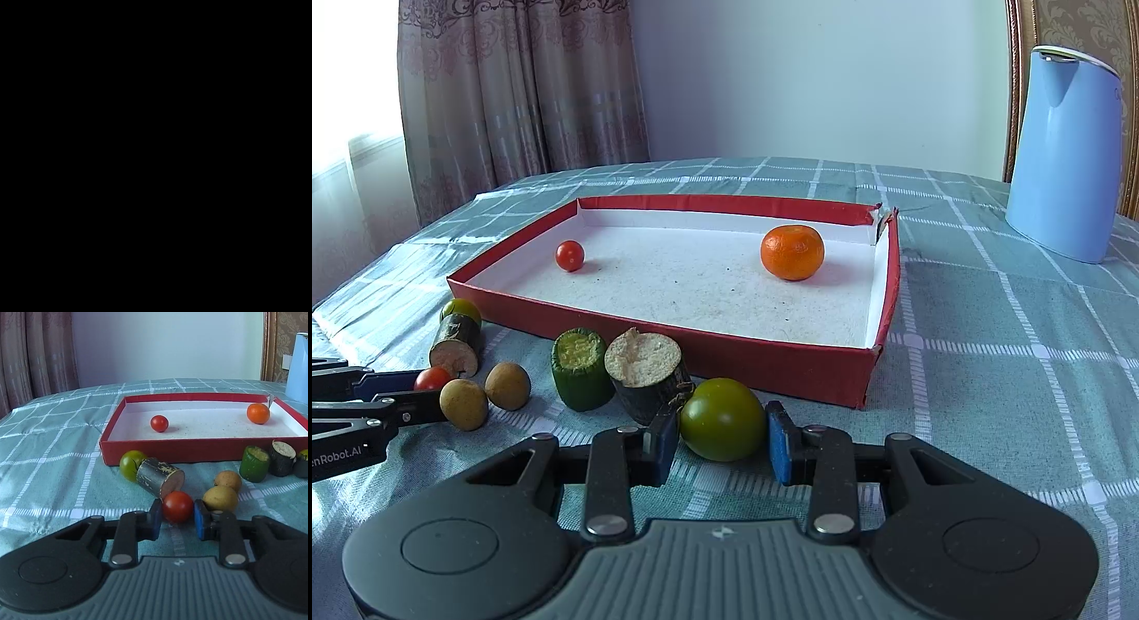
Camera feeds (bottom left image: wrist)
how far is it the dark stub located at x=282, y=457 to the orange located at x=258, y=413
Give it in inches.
5.7 inches
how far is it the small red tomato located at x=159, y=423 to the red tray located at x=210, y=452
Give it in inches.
3.9 inches
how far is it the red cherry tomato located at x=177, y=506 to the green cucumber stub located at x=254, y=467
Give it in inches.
4.0 inches
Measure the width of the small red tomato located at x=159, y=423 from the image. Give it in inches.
1.1 inches
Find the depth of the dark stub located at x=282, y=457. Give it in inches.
7.7 inches
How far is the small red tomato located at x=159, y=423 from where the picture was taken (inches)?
11.1 inches
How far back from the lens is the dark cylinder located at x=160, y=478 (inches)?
6.5 inches
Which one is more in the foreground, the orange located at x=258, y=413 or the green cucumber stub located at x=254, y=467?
the green cucumber stub
